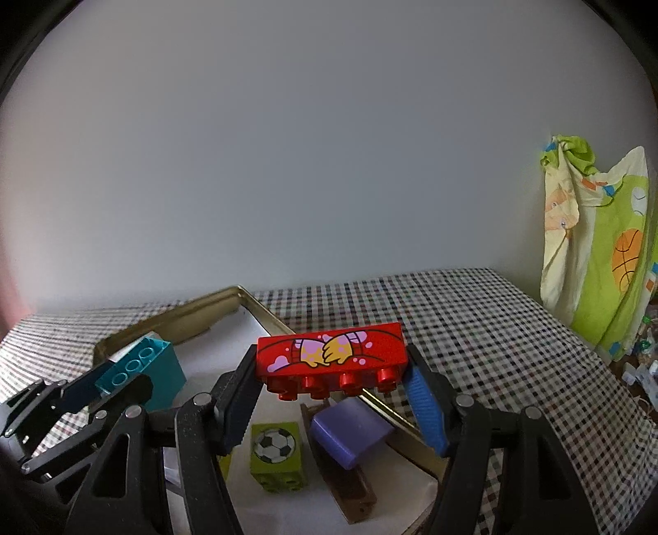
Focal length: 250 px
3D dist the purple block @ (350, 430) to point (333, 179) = 31.9 cm
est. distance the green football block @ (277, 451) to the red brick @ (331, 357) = 9.9 cm
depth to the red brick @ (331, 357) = 9.9 cm
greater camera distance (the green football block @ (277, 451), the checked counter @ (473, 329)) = The checked counter
